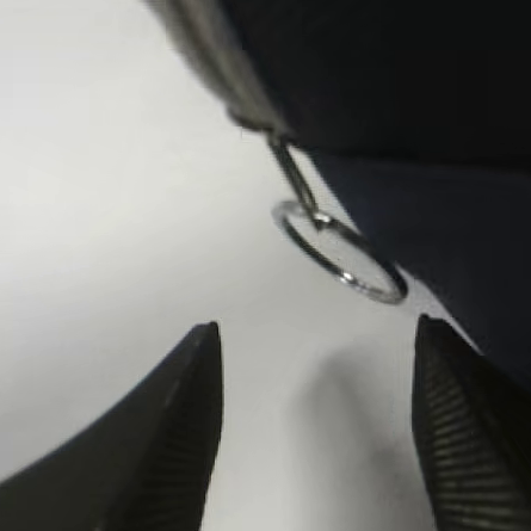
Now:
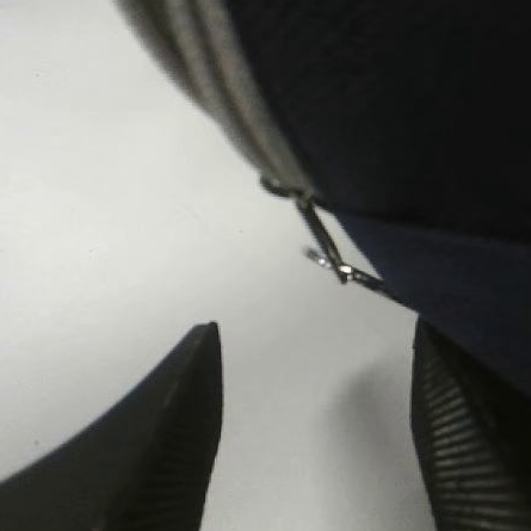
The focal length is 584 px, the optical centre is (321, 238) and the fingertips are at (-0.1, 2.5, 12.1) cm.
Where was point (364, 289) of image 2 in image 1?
[343, 240]
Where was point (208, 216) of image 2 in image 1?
[187, 161]
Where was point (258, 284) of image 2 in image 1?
[235, 234]
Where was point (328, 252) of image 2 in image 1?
[302, 197]
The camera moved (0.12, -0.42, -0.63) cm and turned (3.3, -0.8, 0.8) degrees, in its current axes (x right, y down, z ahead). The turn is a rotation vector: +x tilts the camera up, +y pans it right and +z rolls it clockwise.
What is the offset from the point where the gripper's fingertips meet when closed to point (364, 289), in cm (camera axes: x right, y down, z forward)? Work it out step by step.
Same point in image 1: (343, 240)
Lens distortion: too large to triangulate
Depth by eye: about 18.5 cm
Right of the camera = (x - centre x) * depth / focal length = (364 - 321) * 18.5 / 584 = 1.4 cm
Down from the camera = (y - centre y) * depth / focal length = (289 - 238) * 18.5 / 584 = 1.6 cm
Offset = (right, down, depth) - fingertips = (1.4, 1.6, 18.5) - (-0.1, 2.5, 12.1) = (1.5, -0.9, 6.4) cm
Between the fingers? no
